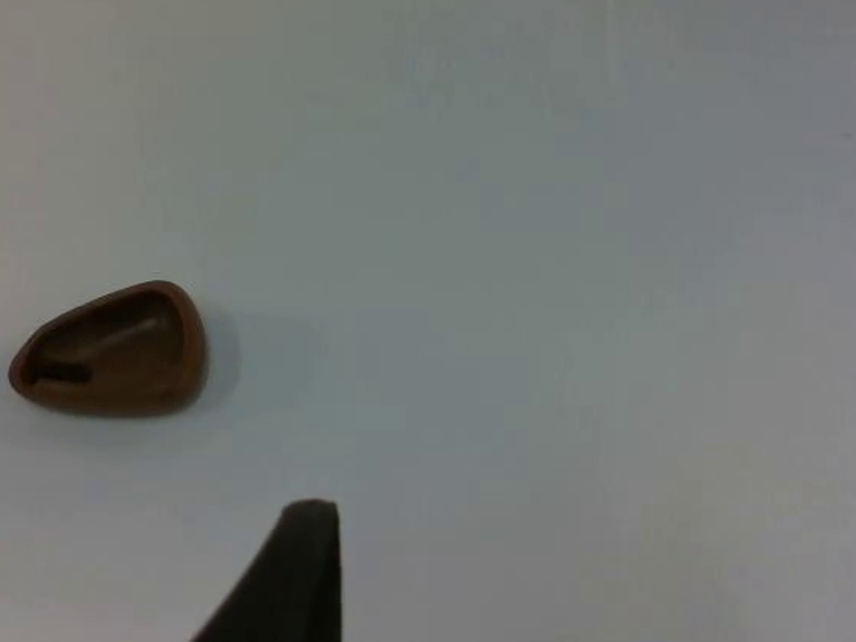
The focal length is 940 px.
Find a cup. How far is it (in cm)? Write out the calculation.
Position in the image: (112, 350)
Endpoints: (18, 394), (205, 332)
Apparent span = sqrt((205 - 18)^2 + (394 - 332)^2) = 197 px
True span ≈ 9.2 cm
Depth = focal length * true span / apparent span = 940 * 9.2 / 197 = 43.9 cm
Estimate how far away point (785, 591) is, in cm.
39.3
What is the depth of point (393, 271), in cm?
52.0
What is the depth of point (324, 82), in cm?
63.5
